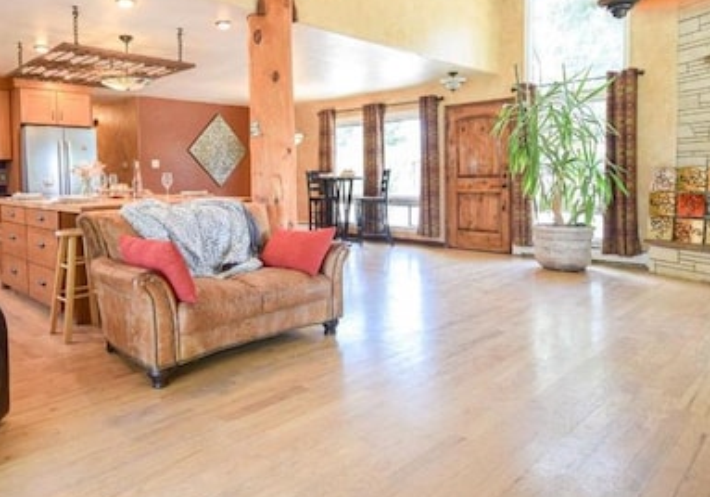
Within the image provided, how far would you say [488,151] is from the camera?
701cm

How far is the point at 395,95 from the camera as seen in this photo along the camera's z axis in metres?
7.90

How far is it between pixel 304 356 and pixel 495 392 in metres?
1.05

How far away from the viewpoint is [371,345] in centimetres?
319

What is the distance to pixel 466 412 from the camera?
7.75 ft

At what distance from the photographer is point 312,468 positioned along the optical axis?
6.11 ft

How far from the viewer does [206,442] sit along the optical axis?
78.5 inches

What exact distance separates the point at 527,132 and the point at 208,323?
448 centimetres

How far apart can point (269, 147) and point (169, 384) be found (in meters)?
2.02

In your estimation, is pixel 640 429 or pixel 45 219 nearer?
pixel 640 429

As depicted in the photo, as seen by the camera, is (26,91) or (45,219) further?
(26,91)

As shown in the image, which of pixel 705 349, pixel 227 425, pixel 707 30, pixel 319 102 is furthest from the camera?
pixel 319 102

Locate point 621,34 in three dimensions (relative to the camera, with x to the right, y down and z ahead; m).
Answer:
(2.98, -2.48, 5.85)

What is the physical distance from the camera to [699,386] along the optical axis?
9.10ft

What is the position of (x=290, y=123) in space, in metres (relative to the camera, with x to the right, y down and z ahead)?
(-0.56, -1.04, 3.87)

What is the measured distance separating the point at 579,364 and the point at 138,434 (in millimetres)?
2348

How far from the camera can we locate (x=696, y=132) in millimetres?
3307

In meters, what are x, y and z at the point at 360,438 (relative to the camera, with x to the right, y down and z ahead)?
(0.00, 0.76, 2.09)

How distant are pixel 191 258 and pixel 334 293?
3.21 feet

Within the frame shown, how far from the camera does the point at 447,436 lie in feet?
7.05

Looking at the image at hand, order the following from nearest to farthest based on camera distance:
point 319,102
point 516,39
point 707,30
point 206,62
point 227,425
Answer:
point 227,425, point 707,30, point 206,62, point 516,39, point 319,102

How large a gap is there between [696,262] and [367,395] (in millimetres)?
4171

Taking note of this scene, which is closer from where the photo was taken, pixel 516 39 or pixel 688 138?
pixel 688 138
